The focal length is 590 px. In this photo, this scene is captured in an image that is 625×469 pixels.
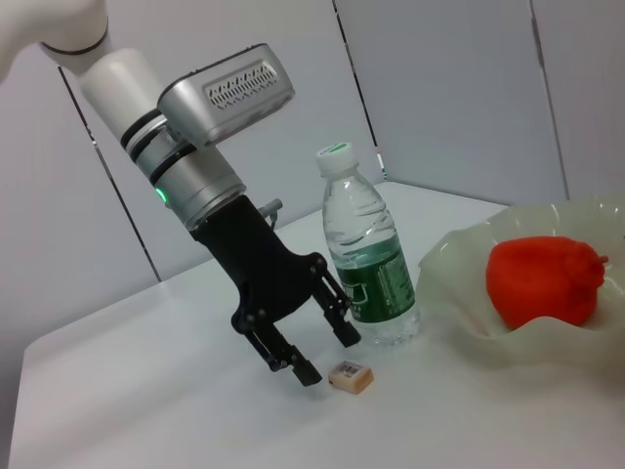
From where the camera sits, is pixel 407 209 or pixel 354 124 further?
pixel 354 124

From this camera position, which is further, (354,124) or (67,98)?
(354,124)

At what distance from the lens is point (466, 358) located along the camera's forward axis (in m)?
0.47

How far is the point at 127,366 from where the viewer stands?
2.141ft

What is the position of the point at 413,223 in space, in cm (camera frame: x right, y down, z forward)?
(12.4, -1.7, 77.6)

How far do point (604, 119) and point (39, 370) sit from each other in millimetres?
679

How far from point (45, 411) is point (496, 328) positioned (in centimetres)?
46.0

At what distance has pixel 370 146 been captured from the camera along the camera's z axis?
98.0 centimetres

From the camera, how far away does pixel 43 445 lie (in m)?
0.56

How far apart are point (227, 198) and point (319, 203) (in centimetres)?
55.5

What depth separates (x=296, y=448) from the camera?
1.421 feet

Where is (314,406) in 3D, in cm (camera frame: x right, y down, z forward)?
(-0.3, 13.6, 47.2)

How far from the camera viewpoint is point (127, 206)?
862mm

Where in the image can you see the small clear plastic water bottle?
(365, 254)

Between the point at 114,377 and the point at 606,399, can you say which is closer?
the point at 606,399

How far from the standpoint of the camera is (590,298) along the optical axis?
0.44m

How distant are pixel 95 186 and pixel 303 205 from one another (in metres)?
0.31

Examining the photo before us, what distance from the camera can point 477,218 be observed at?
28.44 inches
